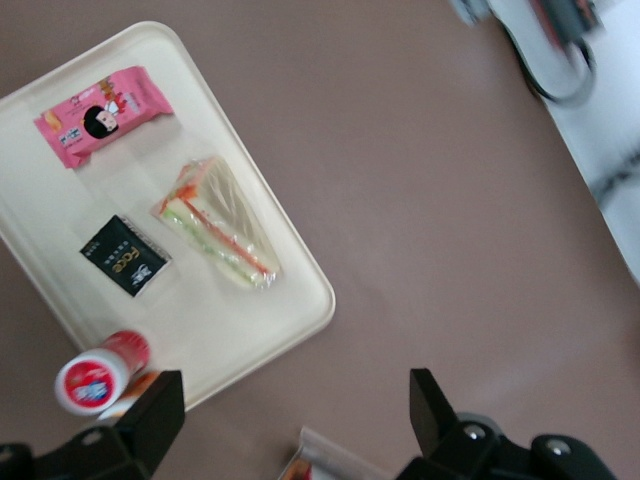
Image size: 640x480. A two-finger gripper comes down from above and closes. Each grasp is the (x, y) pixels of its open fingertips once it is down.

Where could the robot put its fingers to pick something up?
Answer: [[106, 279], [155, 229]]

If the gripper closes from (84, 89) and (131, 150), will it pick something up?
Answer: Yes

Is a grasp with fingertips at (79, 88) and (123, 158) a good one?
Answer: Yes

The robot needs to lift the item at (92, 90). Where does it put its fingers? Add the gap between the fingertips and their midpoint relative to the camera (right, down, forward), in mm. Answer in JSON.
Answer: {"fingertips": [[84, 83], [127, 157]], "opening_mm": 86, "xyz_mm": [-229, -125, 400]}

